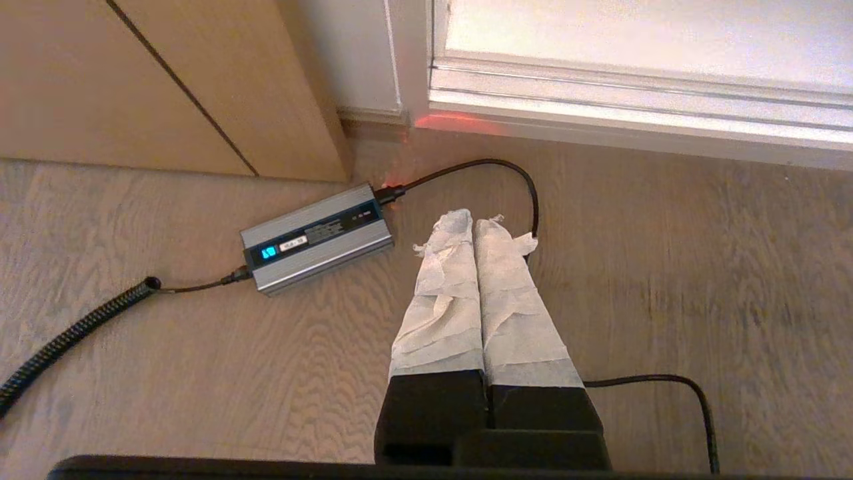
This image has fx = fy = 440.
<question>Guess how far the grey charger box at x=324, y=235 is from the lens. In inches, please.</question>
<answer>I'd estimate 27.9 in.</answer>
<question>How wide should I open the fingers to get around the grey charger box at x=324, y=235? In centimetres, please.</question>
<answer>Around 11.2 cm, I'd say.</answer>
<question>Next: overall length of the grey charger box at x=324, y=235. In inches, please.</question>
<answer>About 8.9 in.</answer>
